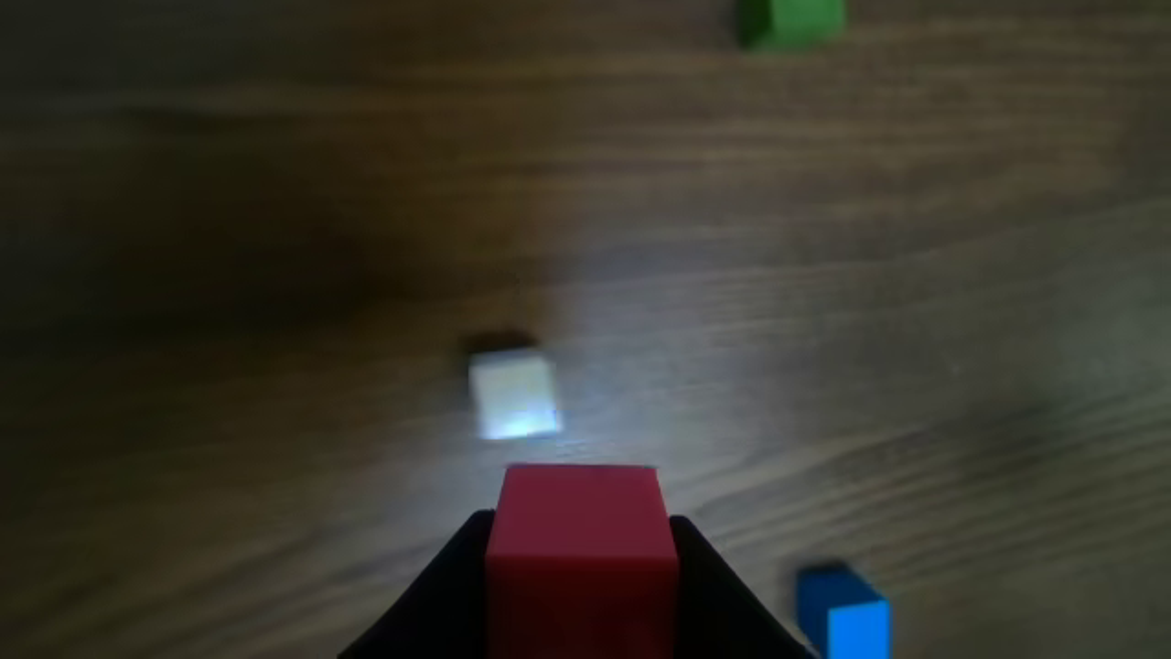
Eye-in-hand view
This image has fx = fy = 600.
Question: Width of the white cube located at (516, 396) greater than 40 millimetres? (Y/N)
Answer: N

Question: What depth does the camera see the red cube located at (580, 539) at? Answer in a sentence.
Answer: The red cube located at (580, 539) sits about 80 millimetres away.

